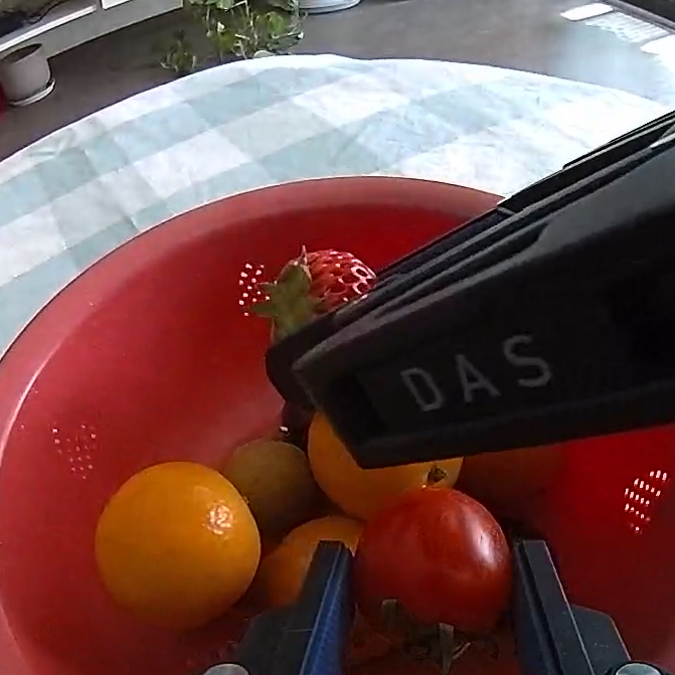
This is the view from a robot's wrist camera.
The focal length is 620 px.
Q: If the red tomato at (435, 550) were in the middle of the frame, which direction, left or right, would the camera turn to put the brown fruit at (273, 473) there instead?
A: Left.
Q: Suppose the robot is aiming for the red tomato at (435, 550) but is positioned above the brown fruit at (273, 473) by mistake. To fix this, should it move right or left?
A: Right.
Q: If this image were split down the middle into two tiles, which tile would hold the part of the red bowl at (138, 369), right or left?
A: Left.
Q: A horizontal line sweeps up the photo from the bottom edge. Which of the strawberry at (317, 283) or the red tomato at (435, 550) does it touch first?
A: The red tomato.
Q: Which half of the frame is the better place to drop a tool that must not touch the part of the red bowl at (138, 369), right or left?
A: Right.
